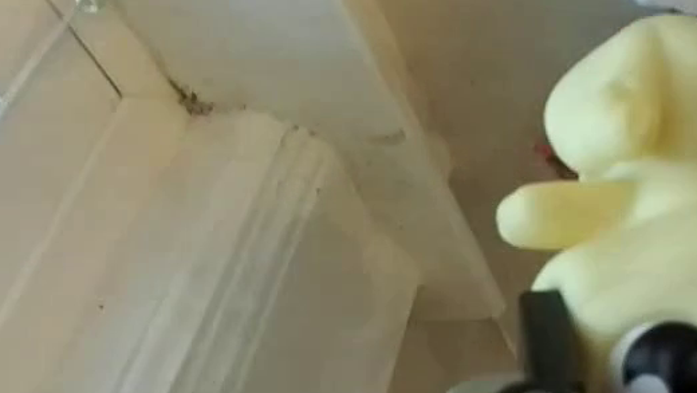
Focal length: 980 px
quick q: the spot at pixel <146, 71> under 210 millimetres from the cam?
No.

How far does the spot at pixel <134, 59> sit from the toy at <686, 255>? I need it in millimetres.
Approximately 255 millimetres.

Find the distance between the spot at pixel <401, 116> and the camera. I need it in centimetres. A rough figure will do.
Approximately 36 centimetres.

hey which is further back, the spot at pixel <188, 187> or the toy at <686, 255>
The spot at pixel <188, 187>.

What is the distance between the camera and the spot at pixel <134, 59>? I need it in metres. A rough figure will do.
Approximately 0.36 metres.

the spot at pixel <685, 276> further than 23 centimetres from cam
No.

